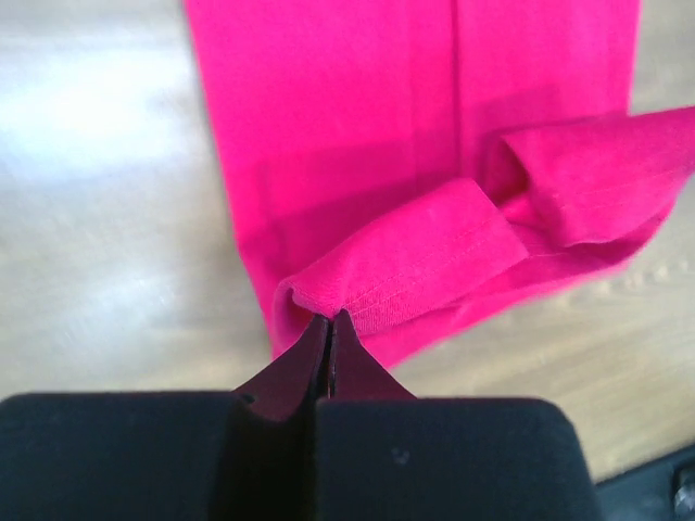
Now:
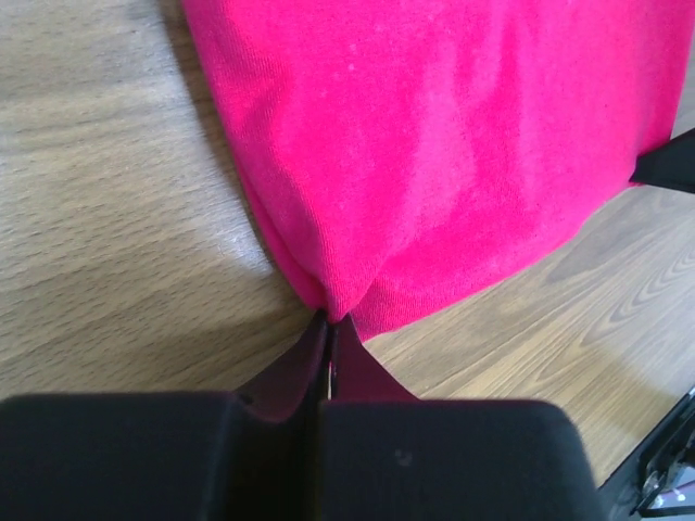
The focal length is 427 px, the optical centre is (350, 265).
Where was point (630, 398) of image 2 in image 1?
[650, 390]
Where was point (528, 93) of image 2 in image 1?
[478, 51]
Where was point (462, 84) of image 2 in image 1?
[410, 39]
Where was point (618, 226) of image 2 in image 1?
hidden
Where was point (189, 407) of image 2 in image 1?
on the gripper
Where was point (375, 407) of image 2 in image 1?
on the gripper
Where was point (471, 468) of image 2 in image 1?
on the gripper
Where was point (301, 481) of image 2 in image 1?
on the gripper
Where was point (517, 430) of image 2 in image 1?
on the gripper
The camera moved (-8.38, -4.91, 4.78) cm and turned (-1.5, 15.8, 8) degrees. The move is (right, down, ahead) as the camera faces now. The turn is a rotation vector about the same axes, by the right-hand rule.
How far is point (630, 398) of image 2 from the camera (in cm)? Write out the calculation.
Same point in image 1: (650, 390)
Lens distortion: small
With the camera's turn undone = (650, 390) rotated by (1.5, -15.8, -8) degrees = (510, 333)
Disparity in x = 510 - 630 = -120 px
Pixels from centre = 510 - 350 = 160 px
Depth = (focal length * move right - pixels from centre * move ahead) / disparity = (427 * (-8.38) - 160 * 4.78) / (-120) = (-3578.26 - 764.8) / (-120) = -4343.06 / (-120) = 36.2 cm
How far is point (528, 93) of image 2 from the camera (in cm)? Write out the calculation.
Same point in image 1: (478, 51)
Lens distortion: small
With the camera's turn undone = (478, 51) rotated by (1.5, -15.8, -8) degrees = (327, 37)
Disparity in x = 327 - 528 = -201 px
Pixels from centre = 327 - 350 = -23 px
Depth = (focal length * move right - pixels from centre * move ahead) / disparity = (427 * (-8.38) - (-23) * 4.78) / (-201) = (-3578.26 - (-109.94)) / (-201) = -3468.32 / (-201) = 17.3 cm
